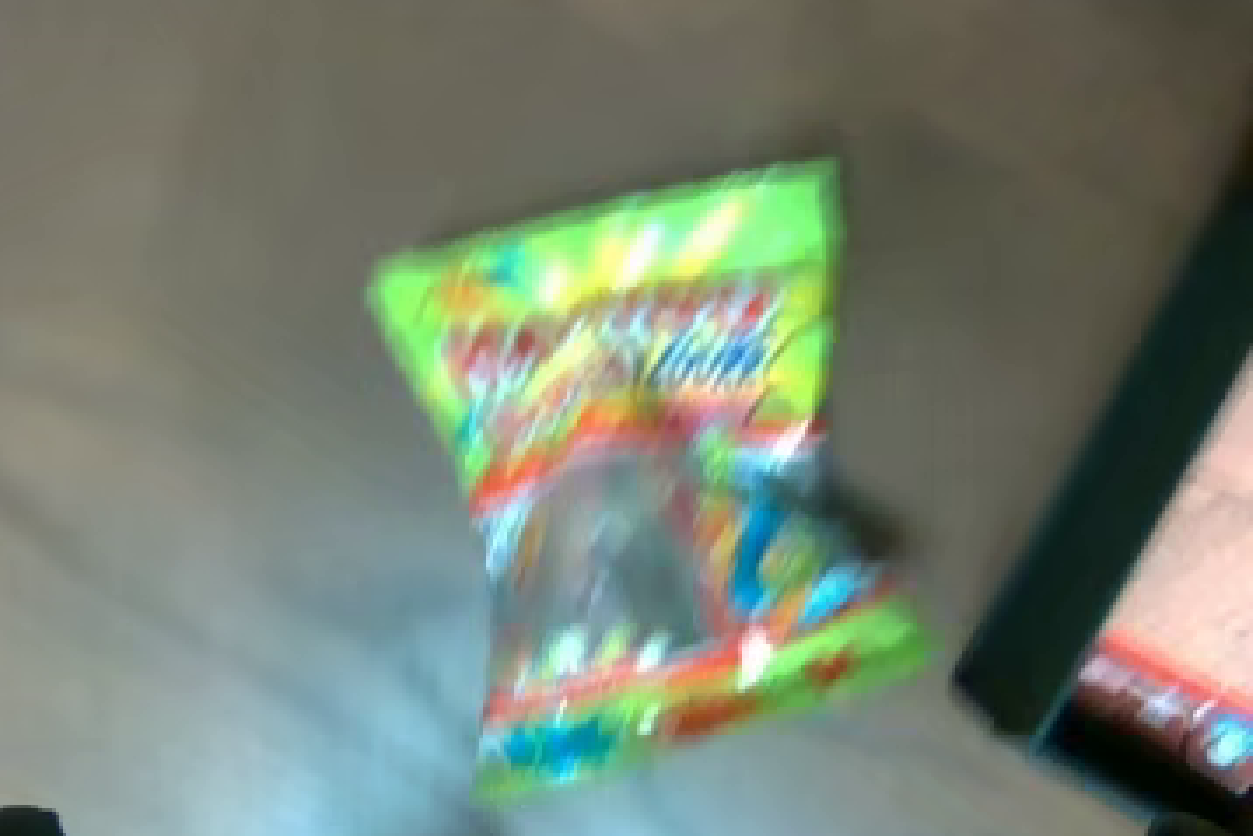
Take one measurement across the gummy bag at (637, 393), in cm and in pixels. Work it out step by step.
Actual span ≈ 16.6 cm
Edges: (596, 208), (713, 730)
Span in the image = √((713 − 596)² + (730 − 208)²) = 535 px
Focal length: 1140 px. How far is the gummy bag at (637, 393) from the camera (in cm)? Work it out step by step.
Distance = focal length × actual span ÷ span in the image = 1140 × 16.6 ÷ 535 = 35.4 cm
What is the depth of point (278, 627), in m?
0.394
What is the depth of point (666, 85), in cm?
37.8
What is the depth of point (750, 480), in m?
0.357
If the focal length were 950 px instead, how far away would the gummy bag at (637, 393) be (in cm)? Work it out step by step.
Distance = focal length × actual span ÷ span in the image = 950 × 16.6 ÷ 535 = 29.5 cm
